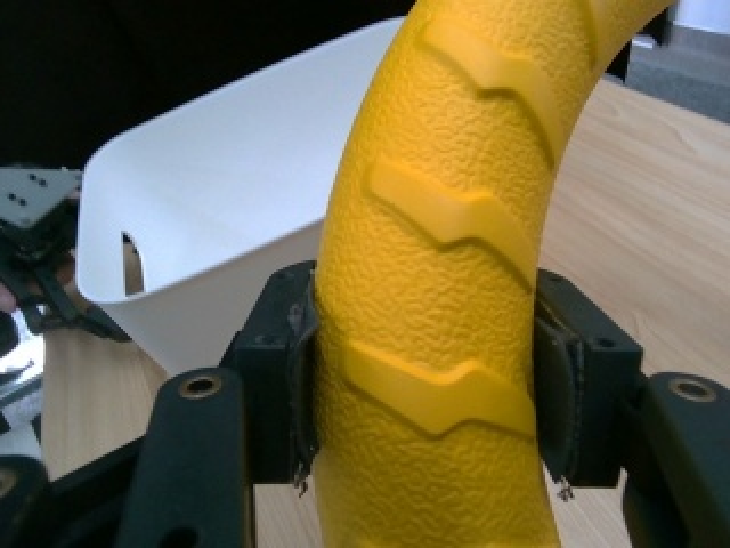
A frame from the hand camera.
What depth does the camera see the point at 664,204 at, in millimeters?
Roughly 369 millimeters.
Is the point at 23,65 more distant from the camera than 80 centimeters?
Yes.
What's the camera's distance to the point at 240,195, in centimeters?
It's 39.1 centimeters away.
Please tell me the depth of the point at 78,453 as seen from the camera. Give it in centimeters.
I'd estimate 35.7 centimeters.
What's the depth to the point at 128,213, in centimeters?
34.0 centimeters.
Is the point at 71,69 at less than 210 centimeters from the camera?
Yes.
